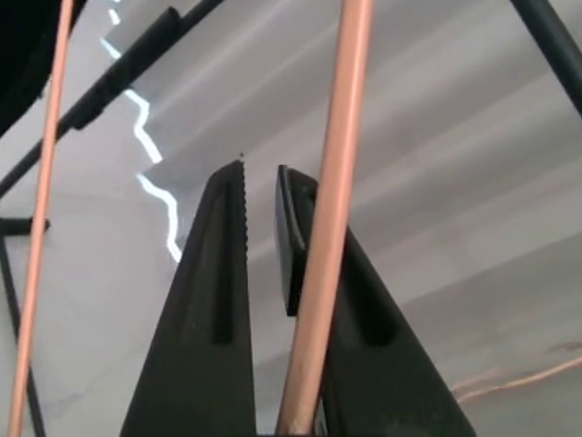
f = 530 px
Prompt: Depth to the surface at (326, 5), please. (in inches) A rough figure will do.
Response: 50 in

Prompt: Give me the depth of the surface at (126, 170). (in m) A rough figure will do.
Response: 1.55 m

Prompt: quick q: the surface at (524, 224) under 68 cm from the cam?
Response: no

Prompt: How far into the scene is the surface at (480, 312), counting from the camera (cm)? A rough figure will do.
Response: 107 cm

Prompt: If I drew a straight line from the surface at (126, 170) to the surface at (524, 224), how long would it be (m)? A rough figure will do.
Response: 1.07 m

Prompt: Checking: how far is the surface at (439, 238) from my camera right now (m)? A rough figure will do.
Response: 1.12 m

